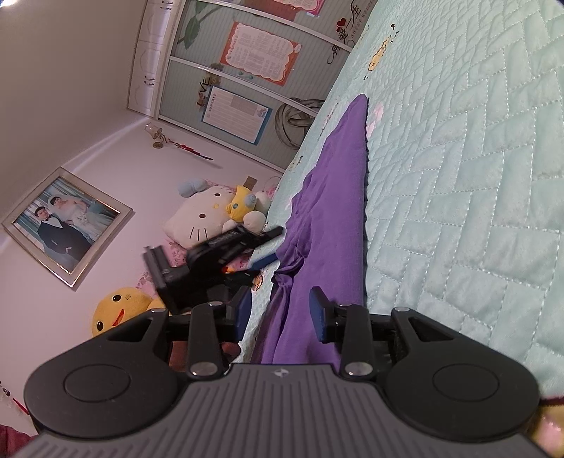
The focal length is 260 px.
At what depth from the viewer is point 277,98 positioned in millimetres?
2139

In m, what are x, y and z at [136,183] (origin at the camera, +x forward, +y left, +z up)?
(1.863, 1.195, 0.384)

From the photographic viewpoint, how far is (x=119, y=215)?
1615mm

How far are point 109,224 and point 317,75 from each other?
2.004 metres

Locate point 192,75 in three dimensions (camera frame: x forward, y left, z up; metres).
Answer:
(2.100, 0.879, 1.496)

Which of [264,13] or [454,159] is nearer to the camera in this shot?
[454,159]

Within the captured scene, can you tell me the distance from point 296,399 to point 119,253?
5.871 ft

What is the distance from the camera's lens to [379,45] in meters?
0.398

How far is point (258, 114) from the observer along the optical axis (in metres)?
2.285

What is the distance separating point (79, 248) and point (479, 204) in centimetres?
189.5

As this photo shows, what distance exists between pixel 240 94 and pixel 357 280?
244.9 cm

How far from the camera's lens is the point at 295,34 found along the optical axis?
170.6cm

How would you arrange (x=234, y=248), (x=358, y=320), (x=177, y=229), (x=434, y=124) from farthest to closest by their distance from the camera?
(x=177, y=229) > (x=234, y=248) > (x=434, y=124) > (x=358, y=320)

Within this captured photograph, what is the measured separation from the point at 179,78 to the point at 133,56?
651 mm

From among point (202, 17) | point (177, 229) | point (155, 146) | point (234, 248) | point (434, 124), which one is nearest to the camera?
point (434, 124)

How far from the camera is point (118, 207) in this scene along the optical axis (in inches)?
64.65

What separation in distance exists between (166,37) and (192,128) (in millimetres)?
1040

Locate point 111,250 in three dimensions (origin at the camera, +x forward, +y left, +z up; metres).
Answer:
(1.456, 1.130, -0.130)

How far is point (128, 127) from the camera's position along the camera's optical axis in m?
2.230

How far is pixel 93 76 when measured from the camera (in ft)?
5.196

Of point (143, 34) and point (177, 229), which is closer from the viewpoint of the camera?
point (177, 229)

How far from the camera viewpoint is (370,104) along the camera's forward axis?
12.22 inches

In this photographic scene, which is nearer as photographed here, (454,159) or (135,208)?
(454,159)
